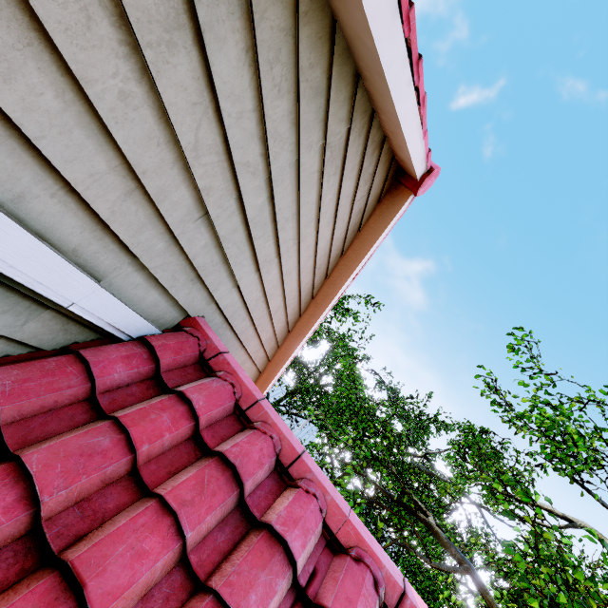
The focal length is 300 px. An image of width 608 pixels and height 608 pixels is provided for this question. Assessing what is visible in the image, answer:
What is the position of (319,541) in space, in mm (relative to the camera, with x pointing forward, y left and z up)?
(1984, -102, -1547)

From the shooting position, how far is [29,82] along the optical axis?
0.98 meters

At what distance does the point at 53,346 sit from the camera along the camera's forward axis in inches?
73.1

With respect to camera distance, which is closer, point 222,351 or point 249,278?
point 222,351

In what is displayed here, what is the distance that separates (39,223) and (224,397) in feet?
5.02

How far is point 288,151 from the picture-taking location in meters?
2.01

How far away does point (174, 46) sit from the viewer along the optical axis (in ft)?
3.84

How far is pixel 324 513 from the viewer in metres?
2.07

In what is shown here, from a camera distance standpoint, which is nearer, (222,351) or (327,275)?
(222,351)

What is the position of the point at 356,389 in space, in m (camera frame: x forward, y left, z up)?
(8.12, -1.41, -2.27)

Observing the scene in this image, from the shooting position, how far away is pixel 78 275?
5.09 ft

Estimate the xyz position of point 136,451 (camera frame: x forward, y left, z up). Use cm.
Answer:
(166, 91, -80)

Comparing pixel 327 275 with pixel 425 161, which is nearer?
pixel 425 161

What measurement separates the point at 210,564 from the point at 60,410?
113cm

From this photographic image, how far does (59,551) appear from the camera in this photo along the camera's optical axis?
1.27 metres

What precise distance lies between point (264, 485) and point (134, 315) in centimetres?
144

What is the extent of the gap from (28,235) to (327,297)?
11.8 feet

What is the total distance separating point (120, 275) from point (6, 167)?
775 mm

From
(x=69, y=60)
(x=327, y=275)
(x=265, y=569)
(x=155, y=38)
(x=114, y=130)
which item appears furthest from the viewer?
(x=327, y=275)

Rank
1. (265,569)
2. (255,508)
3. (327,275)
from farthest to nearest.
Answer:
(327,275) > (255,508) > (265,569)

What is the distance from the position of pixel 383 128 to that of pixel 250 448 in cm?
273

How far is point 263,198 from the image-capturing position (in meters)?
2.18

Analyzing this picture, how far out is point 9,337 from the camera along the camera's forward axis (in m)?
1.62
